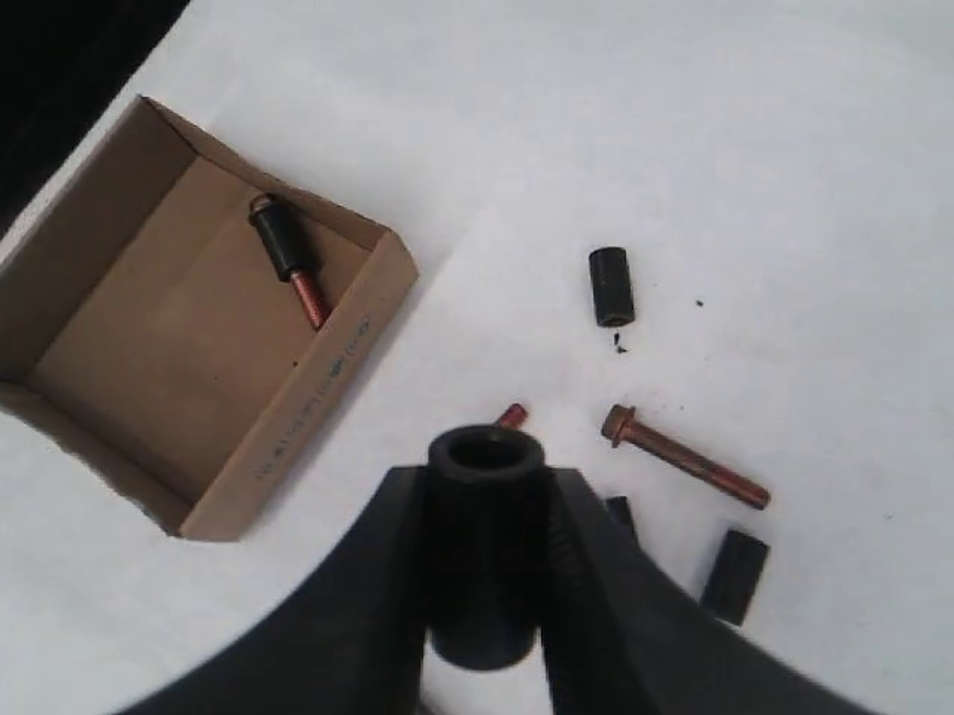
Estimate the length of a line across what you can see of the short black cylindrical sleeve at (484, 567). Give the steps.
Actual size ≈ 3.6 cm
Opposite edges: (482, 671), (487, 425)
Apparent size = √((487 - 482)² + (671 - 425)²) = 246 px
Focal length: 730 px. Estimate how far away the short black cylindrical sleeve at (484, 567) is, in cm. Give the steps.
Depth = focal length · actual size / apparent size = 730 · 3.6 / 246 = 10.7 cm
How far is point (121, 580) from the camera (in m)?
0.358
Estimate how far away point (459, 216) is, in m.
0.404
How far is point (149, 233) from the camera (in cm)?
40.5
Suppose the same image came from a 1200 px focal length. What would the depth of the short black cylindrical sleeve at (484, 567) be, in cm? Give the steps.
Depth = focal length · actual size / apparent size = 1200 · 3.6 / 246 = 17.6 cm
